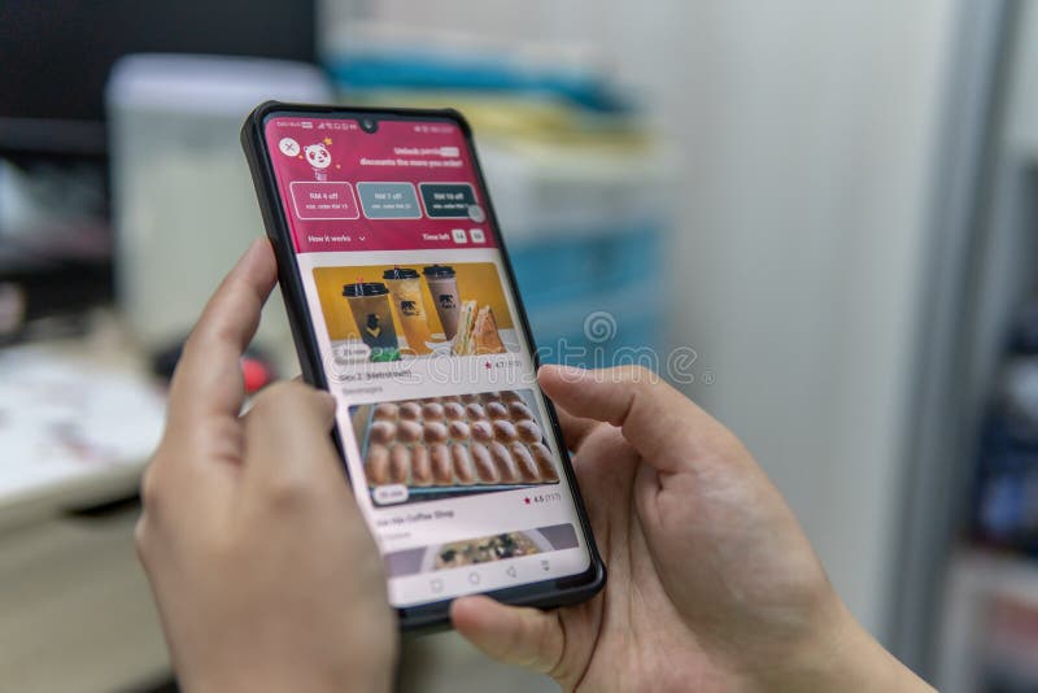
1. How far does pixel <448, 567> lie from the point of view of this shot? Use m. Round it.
Roughly 0.37 m.
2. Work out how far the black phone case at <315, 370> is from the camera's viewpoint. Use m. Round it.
Roughly 0.37 m.
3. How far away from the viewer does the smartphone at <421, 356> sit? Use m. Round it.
Roughly 0.39 m.
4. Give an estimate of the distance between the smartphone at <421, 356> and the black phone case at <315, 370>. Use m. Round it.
Roughly 0.03 m.
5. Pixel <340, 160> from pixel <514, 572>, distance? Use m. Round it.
Roughly 0.14 m.
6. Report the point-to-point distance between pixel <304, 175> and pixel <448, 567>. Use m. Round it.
Roughly 0.12 m.
